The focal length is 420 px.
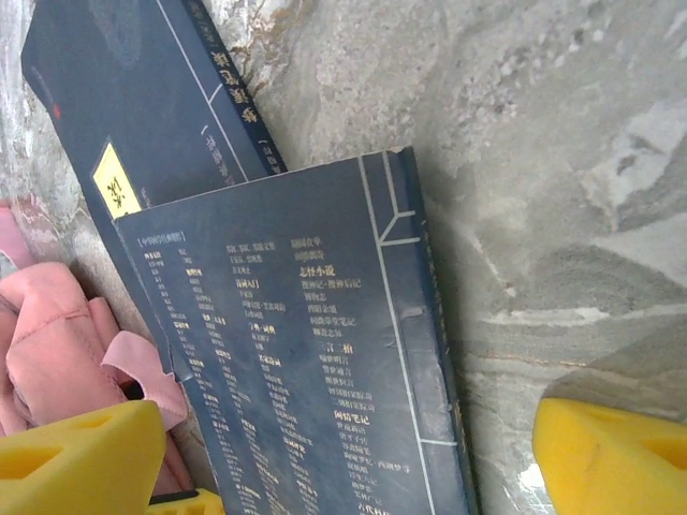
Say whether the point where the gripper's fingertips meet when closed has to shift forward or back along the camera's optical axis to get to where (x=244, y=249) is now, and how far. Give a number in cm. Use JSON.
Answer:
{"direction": "forward", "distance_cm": 2.2}

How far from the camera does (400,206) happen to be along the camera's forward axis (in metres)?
0.080

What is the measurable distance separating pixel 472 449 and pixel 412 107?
8.6 centimetres

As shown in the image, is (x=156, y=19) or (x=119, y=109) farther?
(x=119, y=109)

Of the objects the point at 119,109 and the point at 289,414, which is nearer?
the point at 289,414

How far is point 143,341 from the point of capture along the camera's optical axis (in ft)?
0.830

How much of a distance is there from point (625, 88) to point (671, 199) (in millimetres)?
19

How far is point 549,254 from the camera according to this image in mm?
81

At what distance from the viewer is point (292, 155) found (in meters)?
0.123

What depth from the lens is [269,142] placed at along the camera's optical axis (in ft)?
0.414

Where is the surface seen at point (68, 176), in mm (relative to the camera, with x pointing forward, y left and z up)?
(281, 187, 55)

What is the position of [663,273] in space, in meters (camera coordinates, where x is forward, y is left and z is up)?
(0.069, -0.053, -0.003)

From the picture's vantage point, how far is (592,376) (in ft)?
0.268

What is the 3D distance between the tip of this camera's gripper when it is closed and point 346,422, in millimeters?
21

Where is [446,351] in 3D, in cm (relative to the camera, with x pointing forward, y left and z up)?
(8.9, -2.2, -2.0)

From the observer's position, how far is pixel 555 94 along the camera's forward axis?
2.87 inches

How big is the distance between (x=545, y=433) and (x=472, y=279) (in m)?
0.037

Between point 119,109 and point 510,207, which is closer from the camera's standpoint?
point 510,207

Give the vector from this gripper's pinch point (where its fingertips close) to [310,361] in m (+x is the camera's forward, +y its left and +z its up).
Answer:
(0.020, 0.010, 0.008)

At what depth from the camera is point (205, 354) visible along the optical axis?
0.154 meters

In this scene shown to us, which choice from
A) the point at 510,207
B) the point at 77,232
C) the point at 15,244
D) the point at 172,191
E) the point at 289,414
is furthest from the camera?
the point at 15,244

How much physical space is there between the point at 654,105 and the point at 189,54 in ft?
0.409

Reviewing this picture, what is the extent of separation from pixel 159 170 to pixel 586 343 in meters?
0.154

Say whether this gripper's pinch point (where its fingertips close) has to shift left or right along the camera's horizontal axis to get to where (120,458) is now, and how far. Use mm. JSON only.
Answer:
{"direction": "left", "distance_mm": 43}

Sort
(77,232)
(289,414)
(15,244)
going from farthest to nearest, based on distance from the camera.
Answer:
(15,244)
(77,232)
(289,414)

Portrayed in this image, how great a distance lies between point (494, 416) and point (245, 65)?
0.394ft

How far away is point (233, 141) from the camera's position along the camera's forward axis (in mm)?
127
